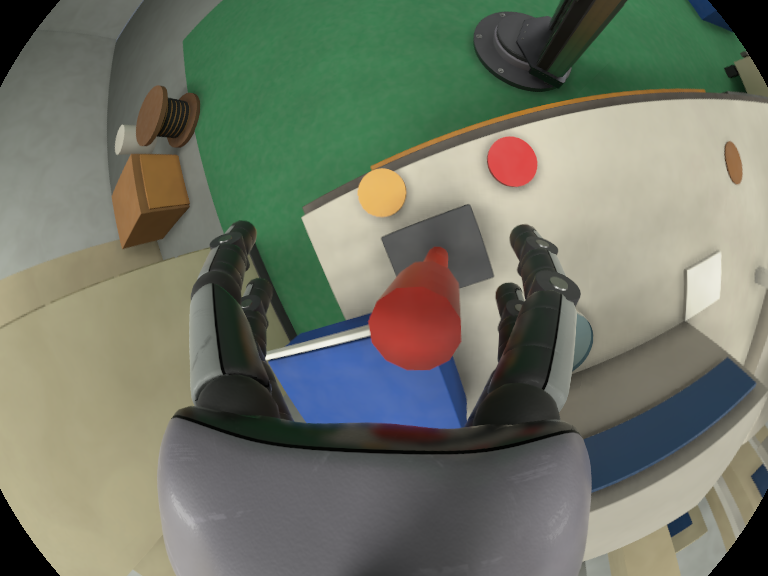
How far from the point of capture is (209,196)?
54.48 inches

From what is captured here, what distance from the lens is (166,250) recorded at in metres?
1.666

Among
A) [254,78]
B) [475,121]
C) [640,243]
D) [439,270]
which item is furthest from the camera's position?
[254,78]

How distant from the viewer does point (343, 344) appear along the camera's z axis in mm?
278

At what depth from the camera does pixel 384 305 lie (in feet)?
0.349

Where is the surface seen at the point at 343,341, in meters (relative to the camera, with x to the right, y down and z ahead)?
(-0.041, 0.054, 0.258)

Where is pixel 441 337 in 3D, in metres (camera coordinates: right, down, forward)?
(0.024, 0.020, 0.104)

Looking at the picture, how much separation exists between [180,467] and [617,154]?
42.4 centimetres

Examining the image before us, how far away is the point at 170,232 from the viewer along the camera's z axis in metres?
1.592

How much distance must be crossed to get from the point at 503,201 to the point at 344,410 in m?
0.325

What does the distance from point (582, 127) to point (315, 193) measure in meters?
1.178

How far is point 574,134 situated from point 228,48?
211.3 cm

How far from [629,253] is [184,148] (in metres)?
2.325

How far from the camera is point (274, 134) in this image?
1.153 meters

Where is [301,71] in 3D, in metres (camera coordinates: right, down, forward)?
(-0.439, -1.153, 1.006)

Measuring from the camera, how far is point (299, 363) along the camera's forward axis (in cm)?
30.4

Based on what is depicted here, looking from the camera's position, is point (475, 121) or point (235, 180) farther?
point (235, 180)

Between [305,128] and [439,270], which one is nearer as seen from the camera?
[439,270]

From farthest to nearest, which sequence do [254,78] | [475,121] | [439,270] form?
1. [254,78]
2. [475,121]
3. [439,270]

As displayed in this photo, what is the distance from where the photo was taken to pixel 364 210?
318mm

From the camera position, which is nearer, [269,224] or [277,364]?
[277,364]

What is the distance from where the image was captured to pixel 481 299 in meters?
0.314

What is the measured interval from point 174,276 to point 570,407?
4.249ft
